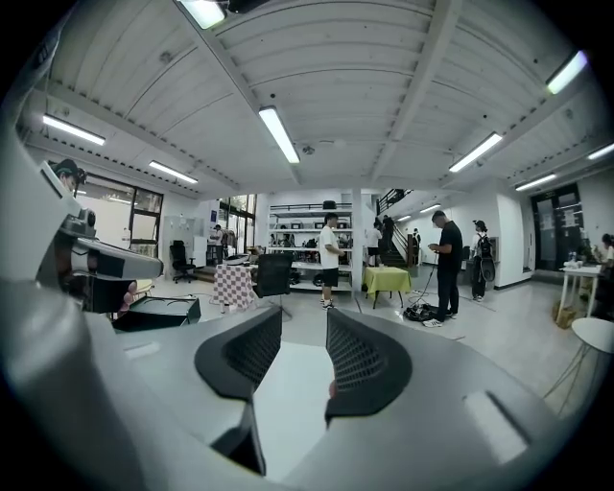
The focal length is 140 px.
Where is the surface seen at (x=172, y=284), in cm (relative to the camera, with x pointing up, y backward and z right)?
(-111.9, -289.9, -345.3)

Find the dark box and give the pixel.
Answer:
(158, 314)

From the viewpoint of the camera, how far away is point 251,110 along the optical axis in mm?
1324

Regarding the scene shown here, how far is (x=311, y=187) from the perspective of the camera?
12.674 ft

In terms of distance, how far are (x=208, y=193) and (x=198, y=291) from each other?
3.442 metres

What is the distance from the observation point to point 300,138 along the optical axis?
7.330ft

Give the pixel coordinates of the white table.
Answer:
(289, 411)

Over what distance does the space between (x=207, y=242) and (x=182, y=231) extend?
1269 mm

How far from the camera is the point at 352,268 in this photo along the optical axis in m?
3.359

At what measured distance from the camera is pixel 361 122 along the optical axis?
69.19 inches

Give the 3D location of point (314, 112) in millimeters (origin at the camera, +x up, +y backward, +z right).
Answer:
(1819, -1652, 124)

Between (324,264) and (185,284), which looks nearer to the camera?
(324,264)

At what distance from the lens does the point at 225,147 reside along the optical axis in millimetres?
2306

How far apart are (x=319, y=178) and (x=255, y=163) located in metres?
1.731

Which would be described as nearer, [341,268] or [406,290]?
[406,290]

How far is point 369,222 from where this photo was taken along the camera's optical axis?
5.356 m

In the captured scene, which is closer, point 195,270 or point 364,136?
point 364,136

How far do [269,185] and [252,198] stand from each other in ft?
5.903

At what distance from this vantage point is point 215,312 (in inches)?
79.82
